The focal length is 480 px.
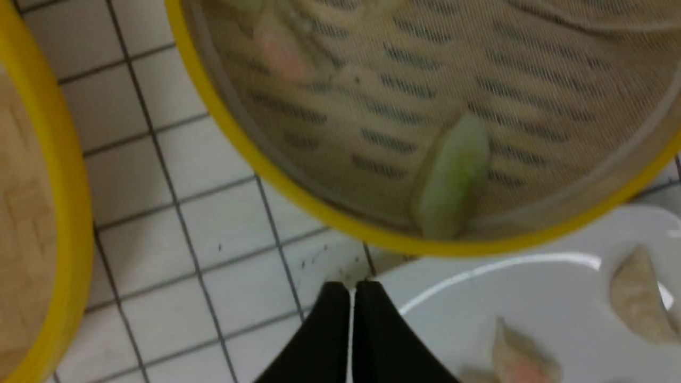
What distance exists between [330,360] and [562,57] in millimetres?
231

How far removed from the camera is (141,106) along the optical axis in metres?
0.262

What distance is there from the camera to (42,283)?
221mm

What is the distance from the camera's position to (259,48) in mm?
242

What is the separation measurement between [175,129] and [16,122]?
0.246 feet

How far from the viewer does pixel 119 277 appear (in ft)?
0.876

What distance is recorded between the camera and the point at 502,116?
0.257 meters

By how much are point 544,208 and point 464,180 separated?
0.139ft

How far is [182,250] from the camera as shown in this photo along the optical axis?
0.269 metres

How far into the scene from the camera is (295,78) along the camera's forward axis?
0.246m

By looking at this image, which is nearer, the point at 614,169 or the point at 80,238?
the point at 80,238

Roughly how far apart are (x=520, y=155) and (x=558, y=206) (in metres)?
0.034

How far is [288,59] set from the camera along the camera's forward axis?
0.245m

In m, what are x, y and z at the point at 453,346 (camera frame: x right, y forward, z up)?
(0.066, 0.285, -0.088)

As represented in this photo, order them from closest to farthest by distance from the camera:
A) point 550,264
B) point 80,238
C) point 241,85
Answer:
point 80,238 < point 241,85 < point 550,264

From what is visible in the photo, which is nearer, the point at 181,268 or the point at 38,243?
the point at 38,243

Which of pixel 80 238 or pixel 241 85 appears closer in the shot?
pixel 80 238

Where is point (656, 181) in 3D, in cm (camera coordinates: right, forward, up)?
(19.1, 29.4, 1.0)

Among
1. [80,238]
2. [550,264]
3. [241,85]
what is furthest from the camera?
[550,264]

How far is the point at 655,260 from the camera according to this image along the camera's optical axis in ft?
0.923

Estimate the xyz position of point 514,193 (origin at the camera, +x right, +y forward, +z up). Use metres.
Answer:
(0.091, 0.256, 0.002)

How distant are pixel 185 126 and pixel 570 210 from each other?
203mm

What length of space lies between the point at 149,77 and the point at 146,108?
0.017 meters
